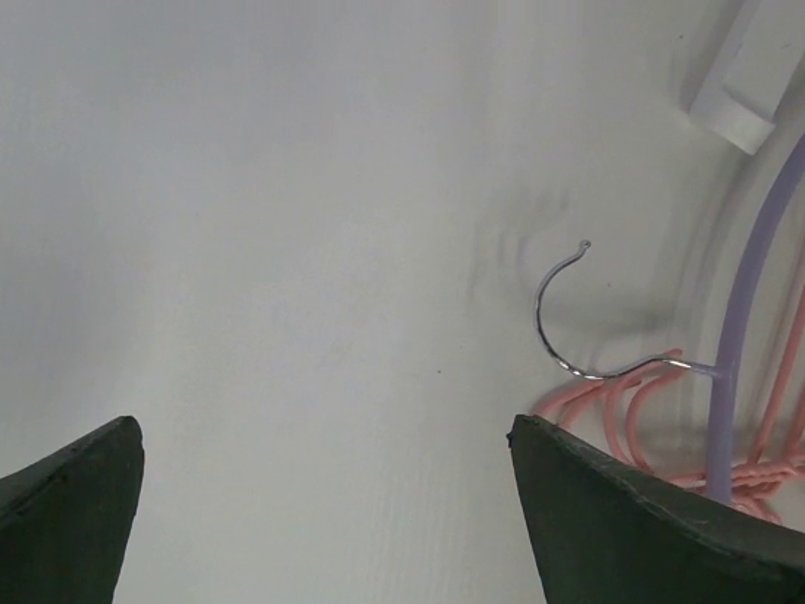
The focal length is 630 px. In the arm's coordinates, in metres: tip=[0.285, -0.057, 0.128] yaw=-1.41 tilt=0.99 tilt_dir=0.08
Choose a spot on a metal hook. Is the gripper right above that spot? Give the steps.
Metal hook: at (583, 374)
Spot straight below the gripper: (297, 428)
Gap right in the picture ≈ 0.127 m
Gap up in the picture ≈ 0.023 m
Picture right, in the arm's axes = (cos(yaw), sin(yaw)) = (cos(-1.41), sin(-1.41)) = (0.160, -0.987)
Picture up, in the arm's axes = (-sin(yaw), cos(yaw)) = (0.987, 0.160)
Move = gap right × picture right + gap up × picture up = 0.127 × (0.160, -0.987) + 0.023 × (0.987, 0.160) = (0.043, -0.122) m
New position = tip + move = (0.285, -0.057) + (0.043, -0.122) = (0.328, -0.179) m
Distance to move = √(0.043² + (-0.122)²) = 0.129 m
Lined up (within 0.02 m)? 0.129 ≥ 0.02, so no
